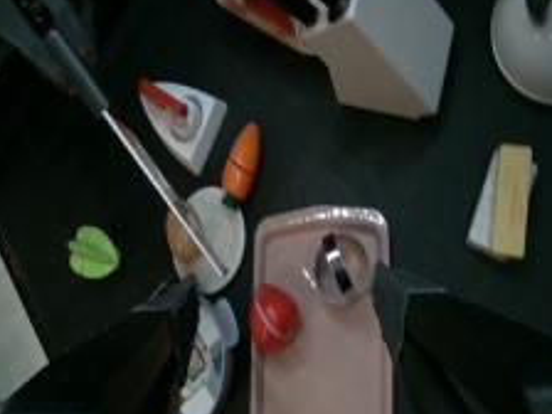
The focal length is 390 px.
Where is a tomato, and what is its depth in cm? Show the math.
Pixel: (272, 316)
Opposite edges: (250, 319), (299, 319)
Span in the image = 299 - 250 = 49 px
Actual span ≈ 5.1 cm
Distance = focal length · actual span / span in the image = 390 · 5.1 / 49 = 40.6 cm
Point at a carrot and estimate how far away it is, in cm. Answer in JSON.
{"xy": [242, 158], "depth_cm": 44.8}
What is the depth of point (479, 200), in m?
0.36
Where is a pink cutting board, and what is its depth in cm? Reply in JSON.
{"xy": [324, 412], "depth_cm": 40.2}
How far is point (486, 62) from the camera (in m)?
0.39
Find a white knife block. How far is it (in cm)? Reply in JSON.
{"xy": [358, 18], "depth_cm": 31.4}
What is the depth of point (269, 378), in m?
0.43
